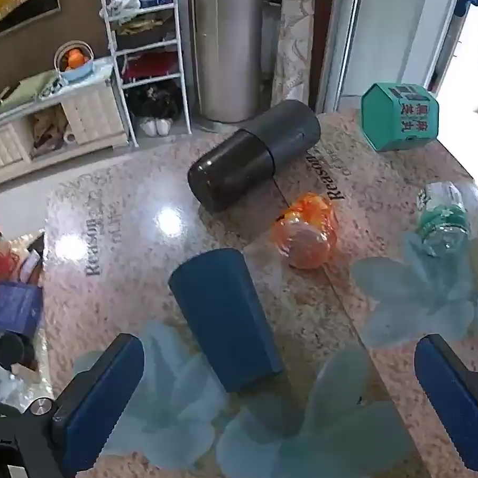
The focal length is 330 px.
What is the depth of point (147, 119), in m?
1.540
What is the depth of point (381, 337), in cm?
32.0
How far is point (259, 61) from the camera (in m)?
1.511
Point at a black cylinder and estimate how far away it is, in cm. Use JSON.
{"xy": [268, 141], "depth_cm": 37.2}
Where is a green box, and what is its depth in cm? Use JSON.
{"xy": [397, 113], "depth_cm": 41.2}
